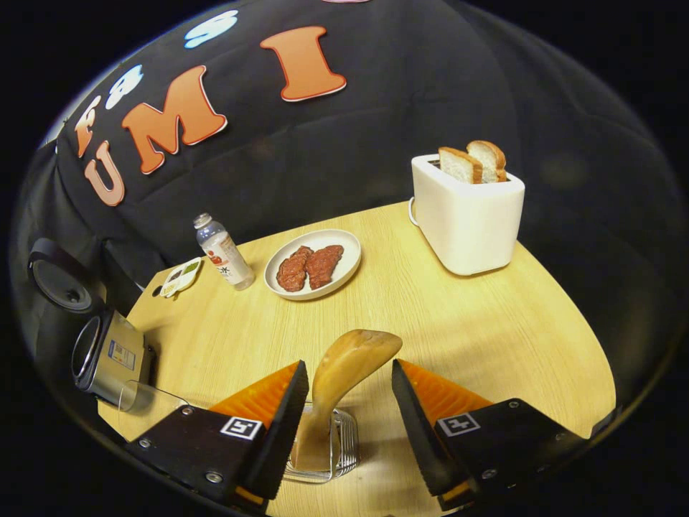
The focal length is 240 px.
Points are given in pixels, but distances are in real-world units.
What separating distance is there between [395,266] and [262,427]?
0.361m

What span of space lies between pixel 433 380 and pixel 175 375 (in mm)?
458

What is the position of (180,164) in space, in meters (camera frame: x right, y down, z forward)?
(-0.480, -0.316, 0.490)

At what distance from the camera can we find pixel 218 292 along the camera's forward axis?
48.5 centimetres

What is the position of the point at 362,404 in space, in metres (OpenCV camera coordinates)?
(0.020, 0.188, 0.212)

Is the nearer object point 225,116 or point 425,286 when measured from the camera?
point 425,286

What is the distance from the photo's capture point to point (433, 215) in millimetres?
339

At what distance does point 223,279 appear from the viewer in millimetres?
527

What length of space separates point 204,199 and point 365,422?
722mm

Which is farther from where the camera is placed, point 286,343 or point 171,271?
point 171,271

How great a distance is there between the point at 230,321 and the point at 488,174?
0.521 metres

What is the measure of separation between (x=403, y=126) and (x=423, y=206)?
28.2cm

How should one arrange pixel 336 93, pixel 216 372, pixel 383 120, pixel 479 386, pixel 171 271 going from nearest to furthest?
1. pixel 479 386
2. pixel 216 372
3. pixel 336 93
4. pixel 383 120
5. pixel 171 271

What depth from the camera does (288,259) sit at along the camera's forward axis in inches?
18.79

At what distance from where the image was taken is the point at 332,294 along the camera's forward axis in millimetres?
383

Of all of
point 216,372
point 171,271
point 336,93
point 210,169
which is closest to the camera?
point 216,372

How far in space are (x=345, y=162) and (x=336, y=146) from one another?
5.5cm

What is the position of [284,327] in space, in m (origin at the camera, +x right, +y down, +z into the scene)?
(-0.098, 0.126, 0.350)

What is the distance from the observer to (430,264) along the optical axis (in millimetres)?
374

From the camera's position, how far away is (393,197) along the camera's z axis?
23.86 inches

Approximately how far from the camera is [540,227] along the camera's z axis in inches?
21.93

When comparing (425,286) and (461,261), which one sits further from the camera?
(425,286)

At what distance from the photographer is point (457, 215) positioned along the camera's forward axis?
263 millimetres
